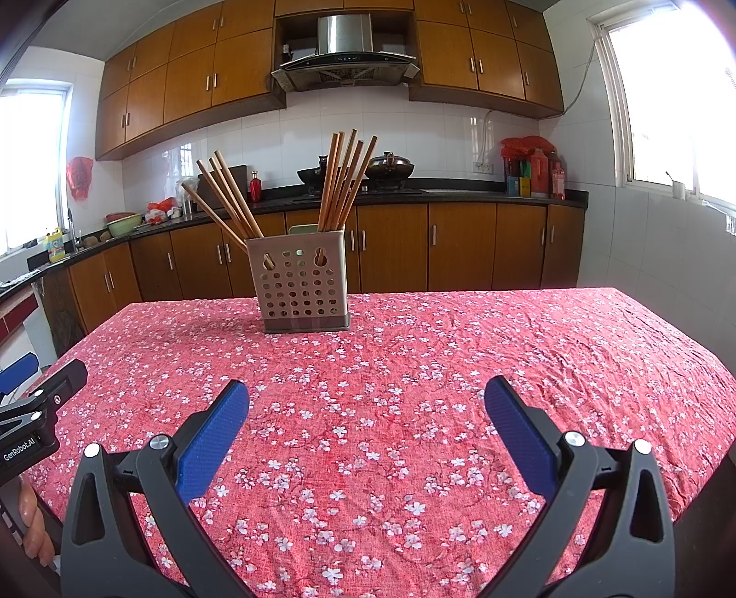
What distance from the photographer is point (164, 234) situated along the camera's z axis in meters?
1.397

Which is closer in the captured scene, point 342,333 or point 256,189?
point 342,333

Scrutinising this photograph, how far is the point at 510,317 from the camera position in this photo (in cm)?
42.7

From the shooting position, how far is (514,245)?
1555 mm

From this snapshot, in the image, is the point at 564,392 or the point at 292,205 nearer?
the point at 564,392

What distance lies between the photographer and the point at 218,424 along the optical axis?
83 mm

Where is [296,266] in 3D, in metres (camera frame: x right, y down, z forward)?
(-0.094, -0.044, 0.370)

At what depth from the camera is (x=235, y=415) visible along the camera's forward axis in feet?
0.318

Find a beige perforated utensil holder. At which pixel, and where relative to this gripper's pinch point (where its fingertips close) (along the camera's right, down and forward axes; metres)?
[299,285], offset (-0.094, -0.055, 0.253)

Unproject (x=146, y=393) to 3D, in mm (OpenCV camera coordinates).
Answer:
(-277, 118, 262)

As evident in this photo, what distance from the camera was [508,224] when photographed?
4.930ft

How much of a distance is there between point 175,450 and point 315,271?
0.328m

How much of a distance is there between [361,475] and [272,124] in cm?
219.0

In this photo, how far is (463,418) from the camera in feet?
0.790

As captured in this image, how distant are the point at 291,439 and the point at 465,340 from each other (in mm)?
261

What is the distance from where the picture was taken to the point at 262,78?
4.167 feet

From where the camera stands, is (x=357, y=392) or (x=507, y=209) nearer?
(x=357, y=392)

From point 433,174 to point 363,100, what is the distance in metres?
0.766
